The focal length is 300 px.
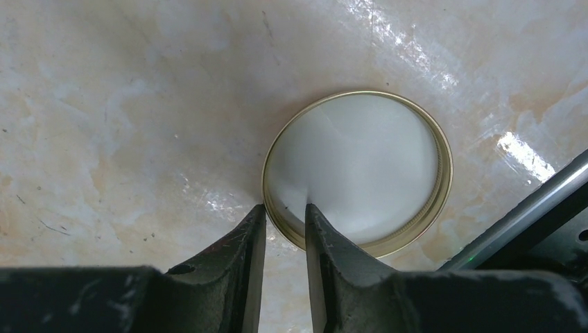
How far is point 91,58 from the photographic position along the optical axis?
0.410 feet

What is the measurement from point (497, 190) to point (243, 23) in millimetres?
143

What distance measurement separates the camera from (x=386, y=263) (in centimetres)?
16.7

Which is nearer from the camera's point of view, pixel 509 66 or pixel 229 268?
pixel 229 268

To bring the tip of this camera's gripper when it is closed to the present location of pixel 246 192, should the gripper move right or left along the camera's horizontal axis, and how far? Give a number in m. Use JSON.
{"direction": "left", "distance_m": 0.020}

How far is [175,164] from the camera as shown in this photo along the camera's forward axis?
0.144 meters

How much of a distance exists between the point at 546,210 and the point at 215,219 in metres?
0.171

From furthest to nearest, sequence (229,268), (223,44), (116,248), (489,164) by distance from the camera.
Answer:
(116,248) → (489,164) → (223,44) → (229,268)

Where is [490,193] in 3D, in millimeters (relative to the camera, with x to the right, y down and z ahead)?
(99, 13, 149)

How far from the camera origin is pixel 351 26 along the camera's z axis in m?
0.119

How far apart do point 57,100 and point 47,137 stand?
20 mm

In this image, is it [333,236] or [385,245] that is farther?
[385,245]

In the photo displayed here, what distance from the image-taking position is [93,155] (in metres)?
0.142

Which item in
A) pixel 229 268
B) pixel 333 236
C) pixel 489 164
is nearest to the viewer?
pixel 229 268

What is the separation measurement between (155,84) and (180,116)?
0.054 ft

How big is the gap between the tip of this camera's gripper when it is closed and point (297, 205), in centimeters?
0.7

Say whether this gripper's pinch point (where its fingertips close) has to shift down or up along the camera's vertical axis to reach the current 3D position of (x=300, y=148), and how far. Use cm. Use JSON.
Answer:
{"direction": "up", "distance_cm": 3.0}

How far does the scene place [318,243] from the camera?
0.315 feet

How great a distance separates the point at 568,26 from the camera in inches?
4.65

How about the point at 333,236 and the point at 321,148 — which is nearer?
the point at 333,236

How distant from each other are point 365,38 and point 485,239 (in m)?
0.125

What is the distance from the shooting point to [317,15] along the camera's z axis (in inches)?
4.63

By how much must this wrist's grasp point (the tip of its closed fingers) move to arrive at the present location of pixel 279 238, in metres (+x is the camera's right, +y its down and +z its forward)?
(-0.004, 0.017, 0.012)

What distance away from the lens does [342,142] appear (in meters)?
0.139

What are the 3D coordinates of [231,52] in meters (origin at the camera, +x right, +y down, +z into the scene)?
(-0.026, -0.048, 0.124)

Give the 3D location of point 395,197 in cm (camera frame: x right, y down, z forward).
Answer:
(5.1, 1.4, 15.0)

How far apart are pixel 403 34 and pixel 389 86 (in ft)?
0.068
